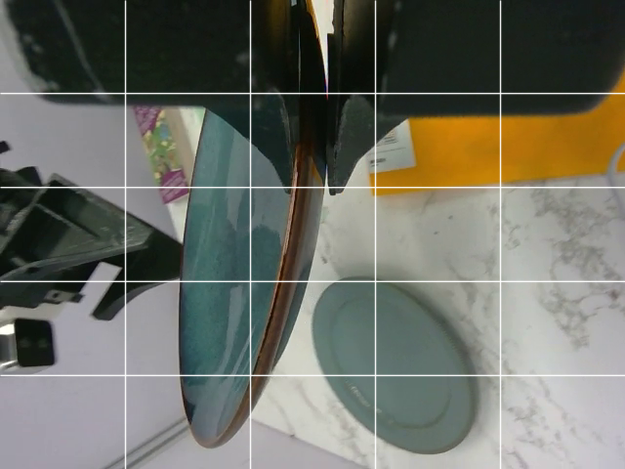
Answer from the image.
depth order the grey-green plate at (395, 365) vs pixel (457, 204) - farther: grey-green plate at (395, 365)
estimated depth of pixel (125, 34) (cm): 3
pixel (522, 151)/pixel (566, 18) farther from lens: pixel (522, 151)
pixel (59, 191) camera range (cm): 26
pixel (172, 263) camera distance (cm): 35
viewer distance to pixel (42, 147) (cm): 72
